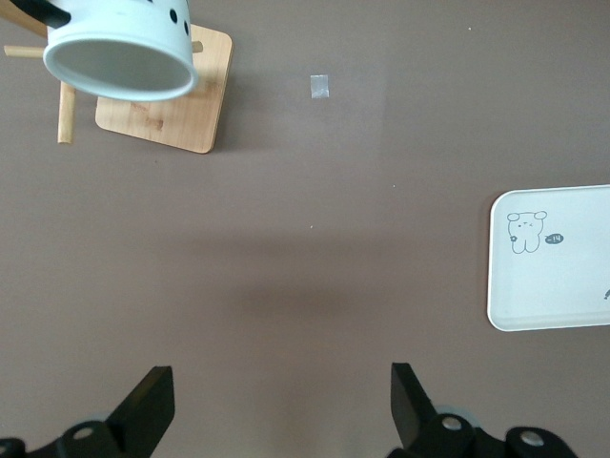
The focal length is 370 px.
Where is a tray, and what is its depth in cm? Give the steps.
Location: (549, 234)
Opposite edges: (548, 189), (548, 327)
Size in pixels = 327 − 189 = 138 px
Physical size ≈ 21.8 cm
Distance = focal length × physical size / size in pixels = 370 × 21.8 / 138 = 58.4 cm
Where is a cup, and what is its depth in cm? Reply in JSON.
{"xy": [134, 40], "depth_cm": 22.1}
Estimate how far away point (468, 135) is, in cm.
52.2
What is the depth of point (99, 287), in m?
0.551
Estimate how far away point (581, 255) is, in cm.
55.8
